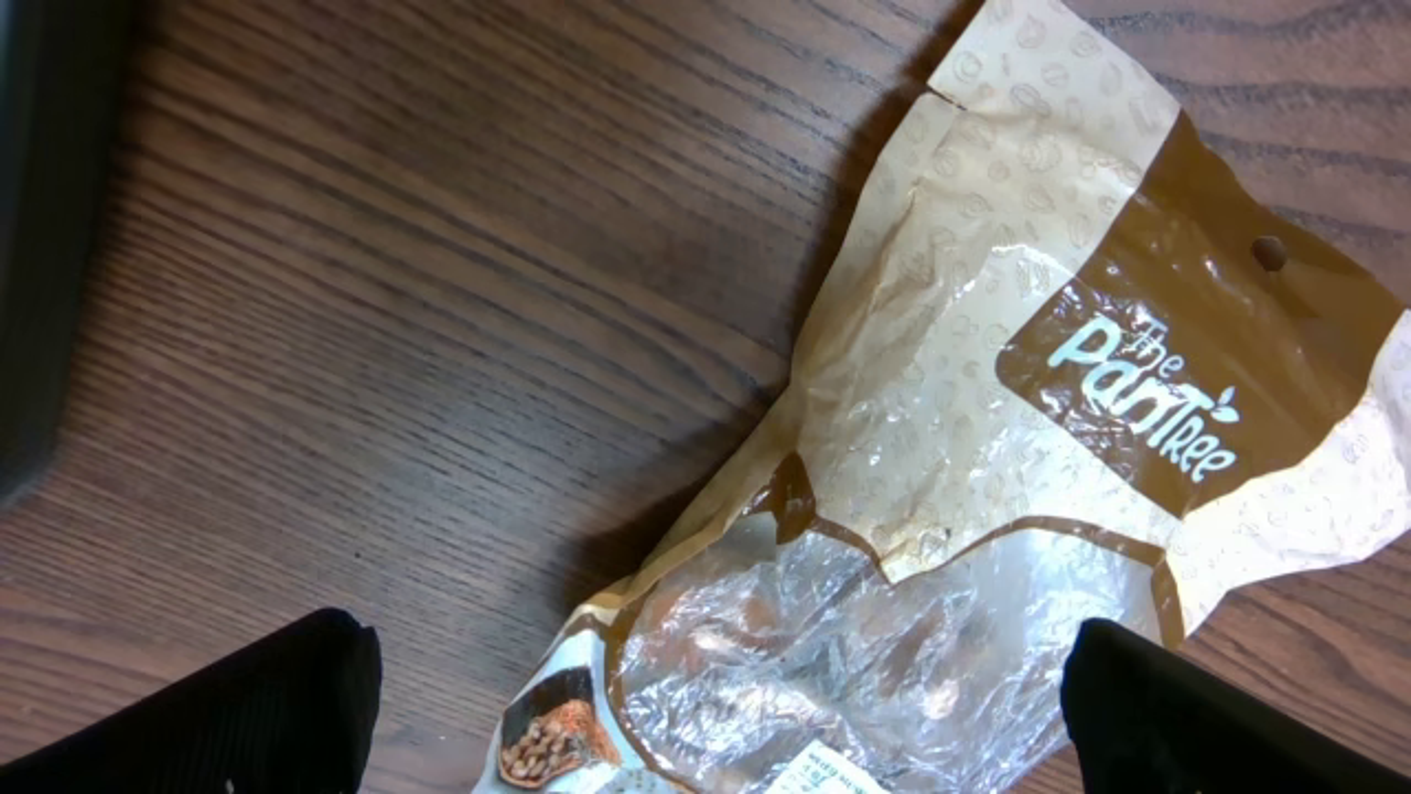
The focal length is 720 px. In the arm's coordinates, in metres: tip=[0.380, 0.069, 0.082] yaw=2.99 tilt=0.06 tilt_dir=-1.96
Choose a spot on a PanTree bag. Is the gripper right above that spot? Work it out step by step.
PanTree bag: pixel (1081, 433)
Where the gripper would land: (699, 397)
Gap right in the image: about 0.079 m
Gap up in the image: about 0.006 m, after correcting for the viewing angle (in raw pixels, the point is below the landing spot)
Image right, in the arm's axes = (cos(yaw), sin(yaw)) = (cos(2.99), sin(2.99)) = (-0.989, 0.151)
Image up, in the arm's axes = (-sin(yaw), cos(yaw)) = (-0.151, -0.989)
Move = gap right * image right + gap up * image up = 0.079 * (-0.989, 0.151) + 0.006 * (-0.151, -0.989) = (-0.079, 0.006) m
New position = tip + move = (0.380, 0.069) + (-0.079, 0.006) = (0.301, 0.075) m
Distance to move = sqrt((-0.079)^2 + 0.006^2) = 0.079 m
Lined up (within 0.02 m)? 0.079 >= 0.02, so no
